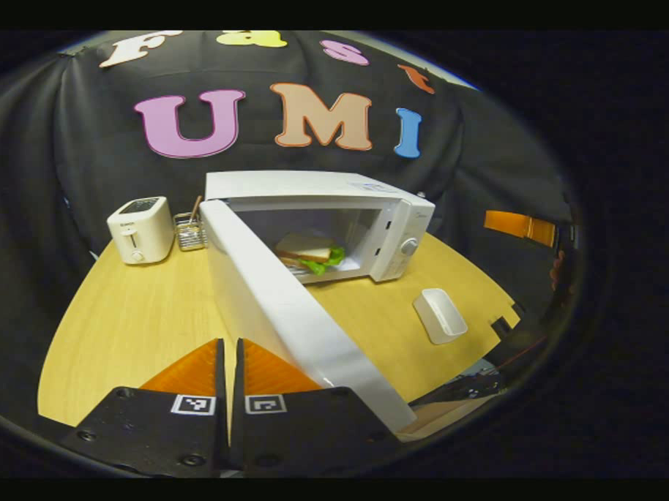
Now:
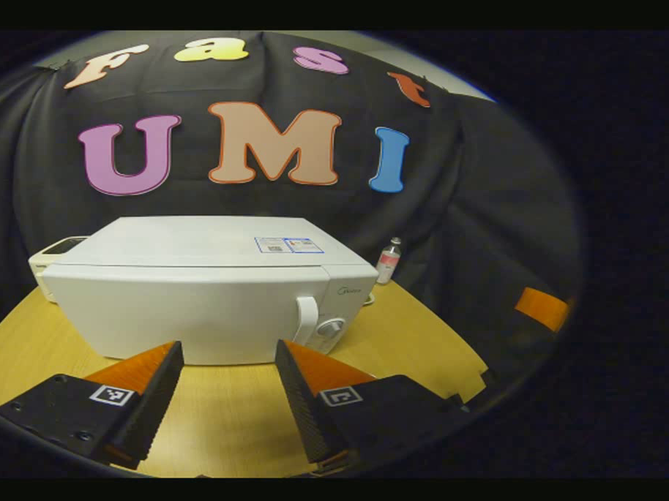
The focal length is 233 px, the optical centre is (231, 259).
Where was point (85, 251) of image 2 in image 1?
[228, 192]
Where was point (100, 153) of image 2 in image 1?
[162, 121]
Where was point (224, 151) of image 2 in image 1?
[287, 121]
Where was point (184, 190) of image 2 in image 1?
[249, 152]
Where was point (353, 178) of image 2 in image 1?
[381, 146]
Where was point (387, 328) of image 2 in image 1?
[424, 264]
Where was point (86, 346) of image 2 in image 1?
[189, 297]
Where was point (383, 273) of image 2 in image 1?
hidden
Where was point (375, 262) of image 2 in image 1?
hidden
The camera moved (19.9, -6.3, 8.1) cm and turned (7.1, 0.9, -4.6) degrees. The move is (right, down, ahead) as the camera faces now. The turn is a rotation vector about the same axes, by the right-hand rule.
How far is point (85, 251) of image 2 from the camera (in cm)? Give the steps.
In image 1: (228, 192)
Lens distortion: too large to triangulate
Estimated depth ≈ 27.8 cm
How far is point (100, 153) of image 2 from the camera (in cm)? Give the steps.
In image 1: (162, 121)
Lens distortion: too large to triangulate
Estimated depth ≈ 52.6 cm
